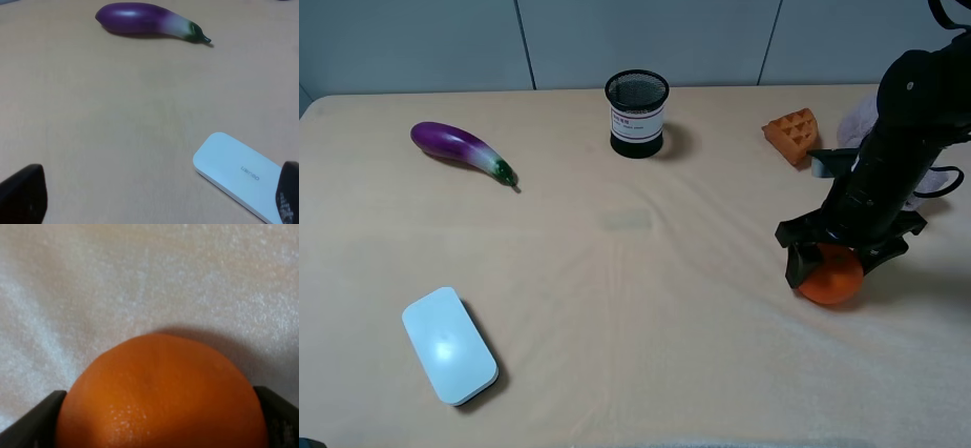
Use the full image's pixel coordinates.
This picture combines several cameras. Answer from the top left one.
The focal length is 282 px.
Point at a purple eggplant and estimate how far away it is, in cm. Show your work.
Position in the image: (144, 19)
Endpoints: (95, 15), (198, 25)
Span in pixels = √((198 − 95)² + (25 − 15)²) = 103 px
Physical span ≈ 18.9 cm
Depth = focal length × physical span / span in pixels = 282 × 18.9 / 103 = 51.7 cm
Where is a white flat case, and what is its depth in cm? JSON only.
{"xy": [238, 173], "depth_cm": 32.9}
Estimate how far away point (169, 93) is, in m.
0.428
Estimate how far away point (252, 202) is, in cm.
30.6
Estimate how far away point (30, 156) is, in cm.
38.3
